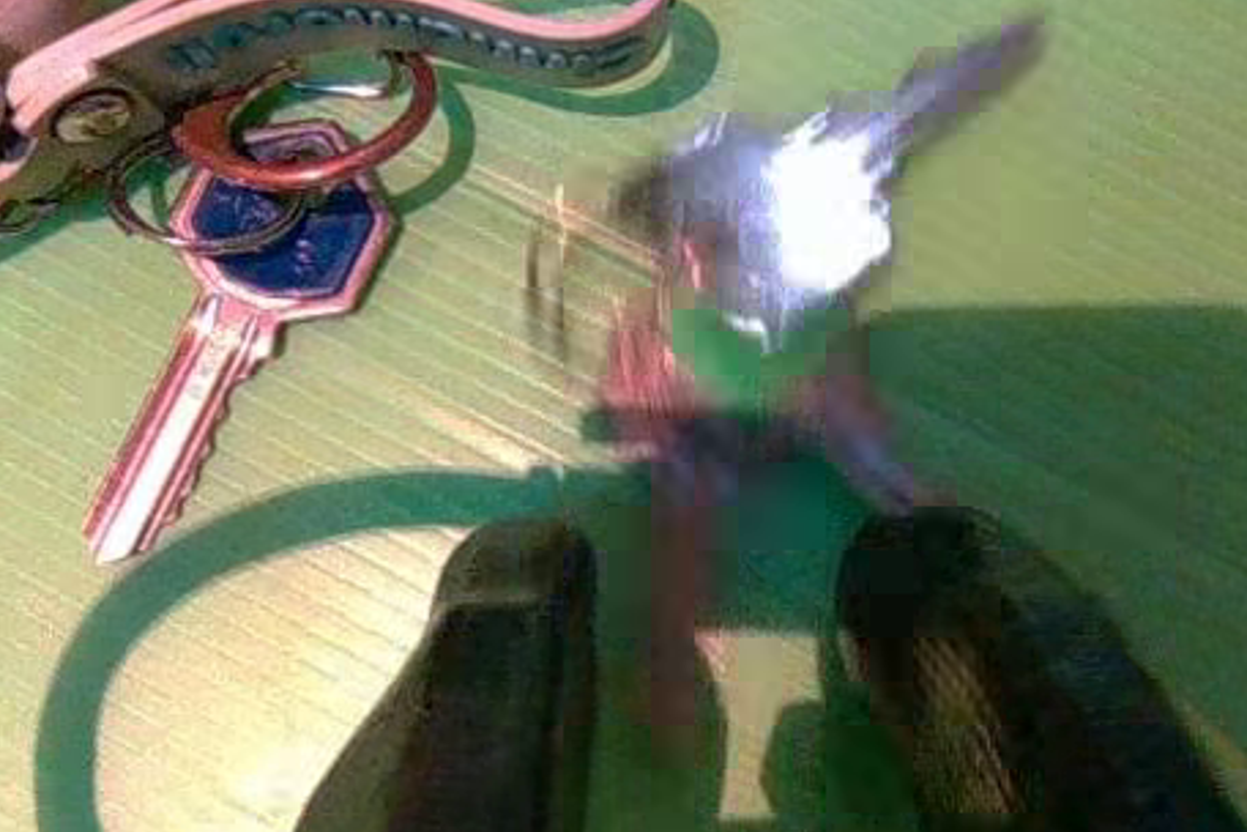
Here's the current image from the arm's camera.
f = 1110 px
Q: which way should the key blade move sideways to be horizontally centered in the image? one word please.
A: right
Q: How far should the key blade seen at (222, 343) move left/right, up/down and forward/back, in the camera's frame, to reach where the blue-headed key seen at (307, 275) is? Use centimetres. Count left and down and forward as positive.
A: [-0.8, -0.7, 0.1]
